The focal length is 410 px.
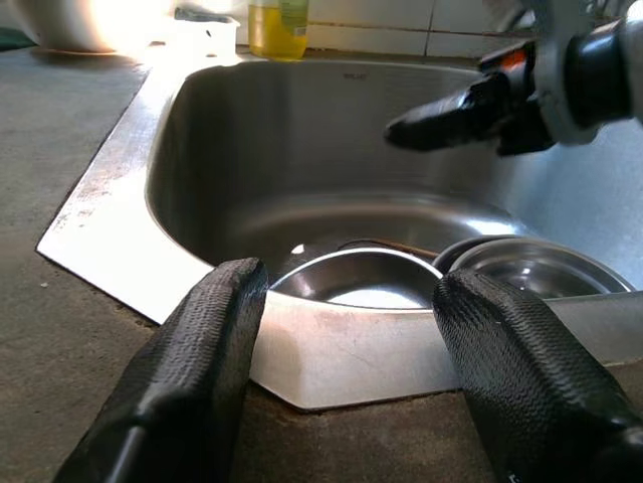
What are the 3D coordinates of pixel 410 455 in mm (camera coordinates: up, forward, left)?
(-42, 79, -16)

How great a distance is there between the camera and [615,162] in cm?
41.4

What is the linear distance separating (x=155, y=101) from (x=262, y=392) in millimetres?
266

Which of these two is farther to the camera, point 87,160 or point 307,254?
point 307,254

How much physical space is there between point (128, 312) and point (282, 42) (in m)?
0.44

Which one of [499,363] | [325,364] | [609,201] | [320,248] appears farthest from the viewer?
[320,248]

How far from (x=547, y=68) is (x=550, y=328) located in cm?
17.1

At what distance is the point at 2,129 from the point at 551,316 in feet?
0.90

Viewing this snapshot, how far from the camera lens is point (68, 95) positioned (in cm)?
29.3

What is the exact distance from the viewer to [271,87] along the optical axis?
481 millimetres

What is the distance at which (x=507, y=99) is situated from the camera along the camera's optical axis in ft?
0.70

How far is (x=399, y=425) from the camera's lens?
0.09 metres

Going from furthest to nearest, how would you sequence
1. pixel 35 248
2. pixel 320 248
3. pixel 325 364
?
pixel 320 248
pixel 35 248
pixel 325 364

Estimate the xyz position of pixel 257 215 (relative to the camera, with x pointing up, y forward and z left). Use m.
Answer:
(0.027, 0.516, 0.086)

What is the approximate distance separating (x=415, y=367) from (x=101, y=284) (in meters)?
0.09

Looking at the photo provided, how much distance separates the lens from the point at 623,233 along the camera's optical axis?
40.6 centimetres

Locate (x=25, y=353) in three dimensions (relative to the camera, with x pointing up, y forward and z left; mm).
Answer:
(-27, 93, 69)

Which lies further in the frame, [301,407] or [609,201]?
[609,201]

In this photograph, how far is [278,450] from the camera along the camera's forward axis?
79mm

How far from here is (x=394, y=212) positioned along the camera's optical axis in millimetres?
581

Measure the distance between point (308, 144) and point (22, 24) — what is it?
0.31m

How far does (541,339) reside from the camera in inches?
2.65

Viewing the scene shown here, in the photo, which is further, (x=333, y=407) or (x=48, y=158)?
(x=48, y=158)
